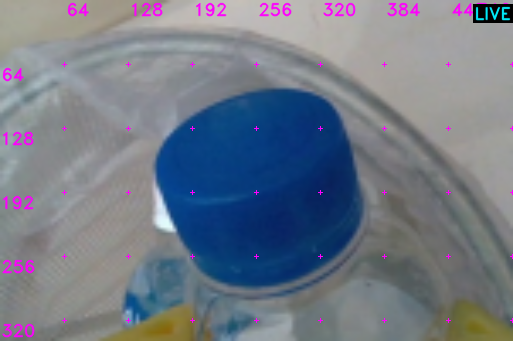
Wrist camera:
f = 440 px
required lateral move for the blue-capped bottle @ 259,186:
Left.
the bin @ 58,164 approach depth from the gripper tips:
4.5 inches.
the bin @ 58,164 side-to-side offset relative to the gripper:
4.8 inches to the left.
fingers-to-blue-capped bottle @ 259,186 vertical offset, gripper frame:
1.4 inches up.
